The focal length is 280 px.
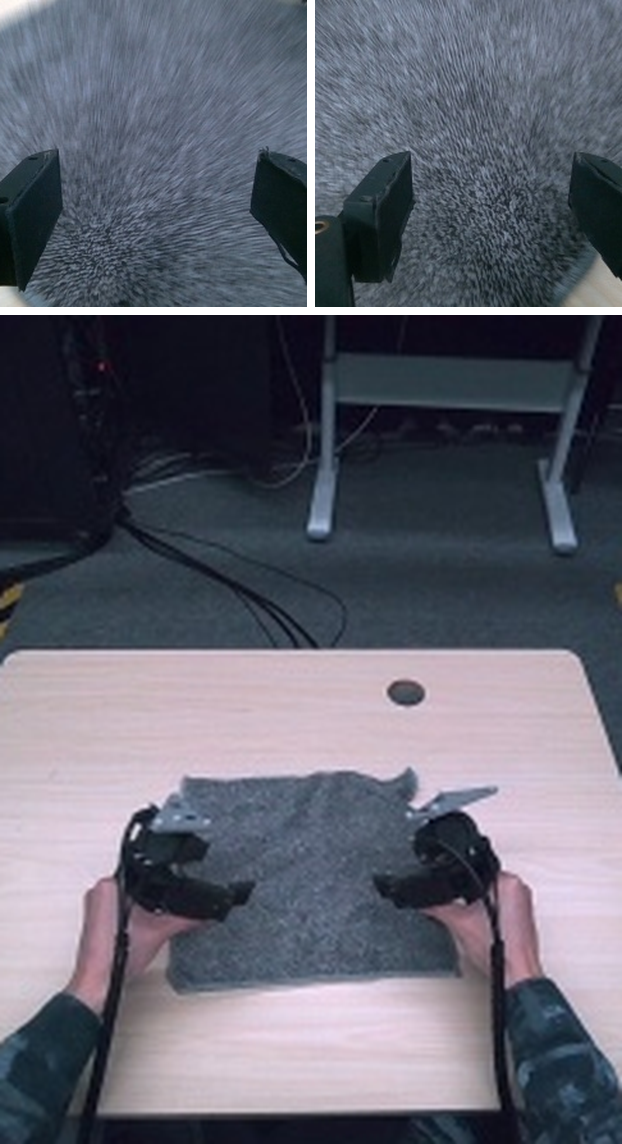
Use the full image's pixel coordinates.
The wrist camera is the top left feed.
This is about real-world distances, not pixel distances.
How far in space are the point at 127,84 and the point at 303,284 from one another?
14.4 cm

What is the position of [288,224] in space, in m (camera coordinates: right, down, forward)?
(0.039, 0.021, 0.084)

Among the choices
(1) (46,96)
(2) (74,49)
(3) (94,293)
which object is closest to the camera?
(3) (94,293)

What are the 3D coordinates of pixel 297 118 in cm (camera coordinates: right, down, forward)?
(9.3, -2.3, 18.7)

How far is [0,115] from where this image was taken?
0.507 feet

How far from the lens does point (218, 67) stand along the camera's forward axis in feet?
0.650

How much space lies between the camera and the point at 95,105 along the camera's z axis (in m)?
0.168

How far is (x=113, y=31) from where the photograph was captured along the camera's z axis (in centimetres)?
20.0

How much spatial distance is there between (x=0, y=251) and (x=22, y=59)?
147 mm

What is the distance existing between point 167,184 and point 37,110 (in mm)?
87

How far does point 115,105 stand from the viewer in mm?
171

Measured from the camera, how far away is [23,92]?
0.538 feet

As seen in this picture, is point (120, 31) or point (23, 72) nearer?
point (23, 72)

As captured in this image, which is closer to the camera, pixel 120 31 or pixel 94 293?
pixel 94 293

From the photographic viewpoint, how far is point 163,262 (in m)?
0.133

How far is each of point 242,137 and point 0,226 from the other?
0.474ft

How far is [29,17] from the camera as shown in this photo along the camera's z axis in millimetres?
194
